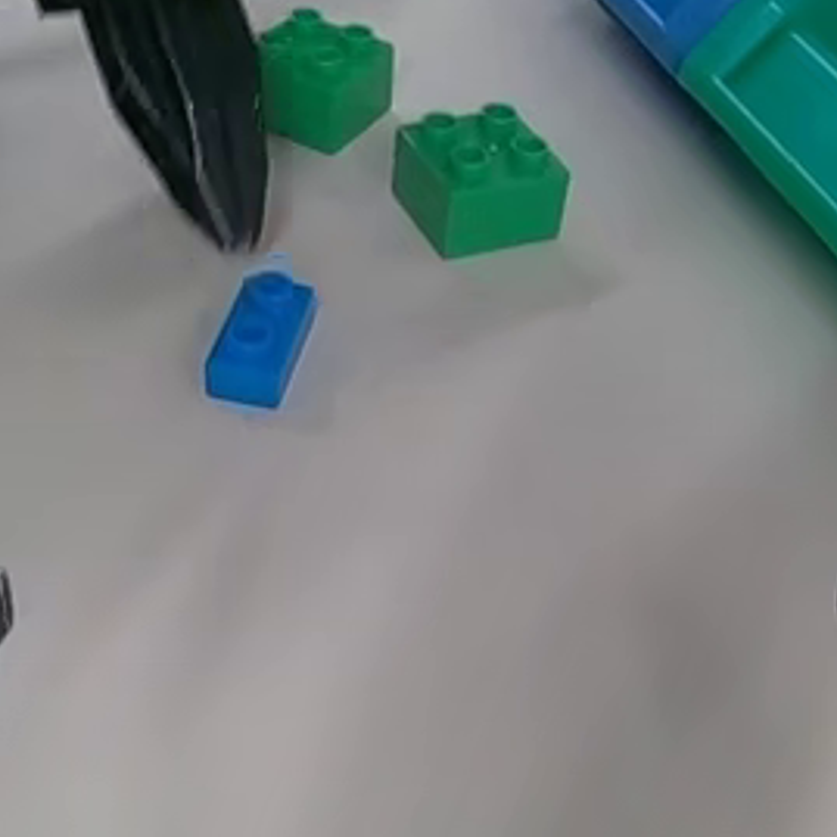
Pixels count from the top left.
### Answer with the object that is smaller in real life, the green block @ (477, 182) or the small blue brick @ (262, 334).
small blue brick

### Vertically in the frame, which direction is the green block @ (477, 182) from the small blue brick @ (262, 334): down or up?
up

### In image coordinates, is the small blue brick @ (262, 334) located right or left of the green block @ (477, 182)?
left

